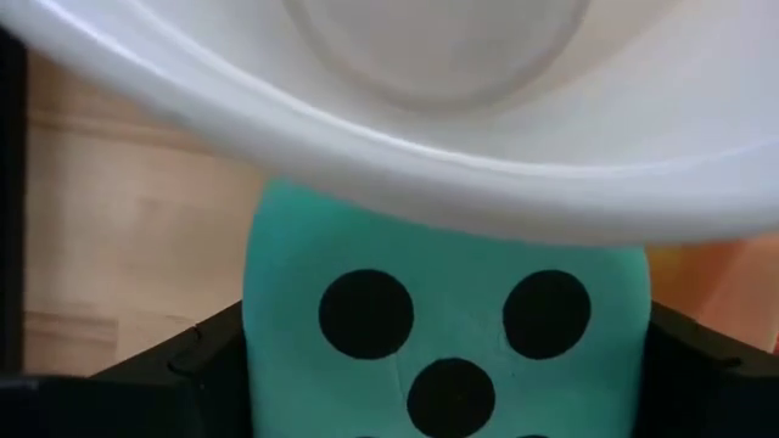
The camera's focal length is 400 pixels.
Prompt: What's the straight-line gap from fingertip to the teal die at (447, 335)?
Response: 1.7 in

